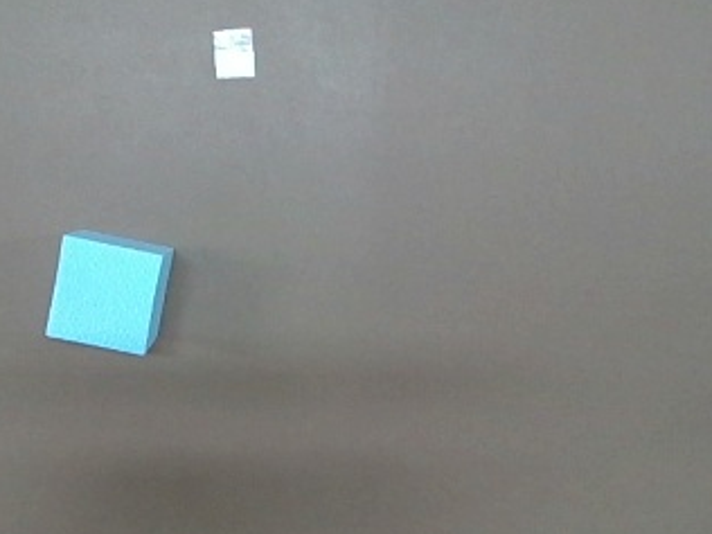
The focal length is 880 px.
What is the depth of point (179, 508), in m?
0.588
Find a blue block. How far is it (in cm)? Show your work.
Pixel: (107, 296)
Endpoints: (55, 283), (165, 303)
Apparent span = sqrt((165 - 55)^2 + (303 - 283)^2) = 112 px
Actual span: about 6.6 cm
Depth = focal length * actual span / apparent span = 880 * 6.6 / 112 = 51.9 cm
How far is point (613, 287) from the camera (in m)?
0.567
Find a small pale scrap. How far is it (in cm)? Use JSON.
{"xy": [235, 57], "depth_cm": 55.0}
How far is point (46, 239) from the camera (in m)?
0.566
